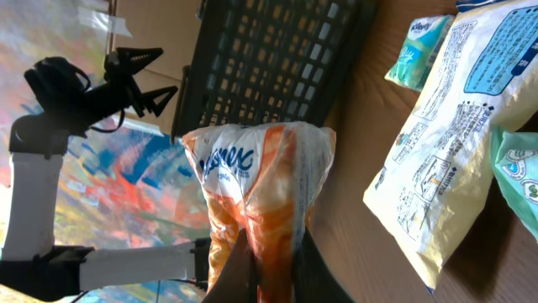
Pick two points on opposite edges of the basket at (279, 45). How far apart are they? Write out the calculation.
Real size ≈ 29.5 cm
Opposite edges: (183, 70), (349, 70)
Apparent size = 349 − 183 = 166 px
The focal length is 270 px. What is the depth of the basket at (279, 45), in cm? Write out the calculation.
Depth = focal length × real size / apparent size = 270 × 29.5 / 166 = 48.0 cm
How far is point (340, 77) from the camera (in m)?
0.50
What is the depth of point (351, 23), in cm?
46.3
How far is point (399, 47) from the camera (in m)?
0.37
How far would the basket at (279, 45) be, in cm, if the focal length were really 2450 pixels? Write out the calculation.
Depth = focal length × real size / apparent size = 2450 × 29.5 / 166 = 435.4 cm
